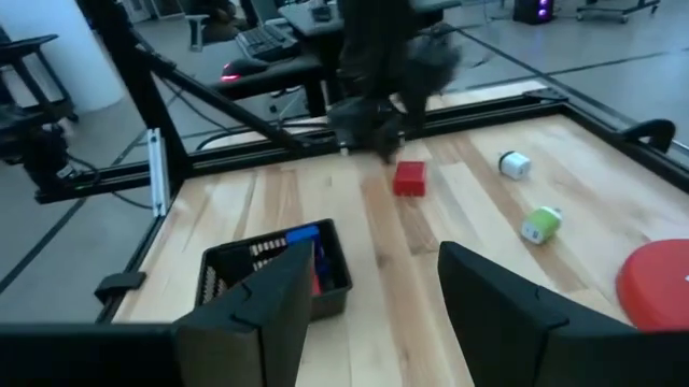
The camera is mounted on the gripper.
**Question:** Along the approach direction, how far is the red block at (410,173) past the fingertips? Tell me briefly.
**Answer:** Close to 402 mm.

**Question:** Tell me the sideways distance I'd have to cover to line up with the basket at (233,259). Tell me briefly.
**Answer:** Just about 138 mm to the left.

**Question:** Along the gripper frame's vertical axis, how far is the basket at (233,259) from where the gripper points? Answer in a sentence.
**Answer:** Offset is 152 mm down.

**Question:** From the fingertips, how far forward (along the gripper axis) is the basket at (233,259)? Tell me briefly.
**Answer:** Roughly 250 mm ahead of the tips.

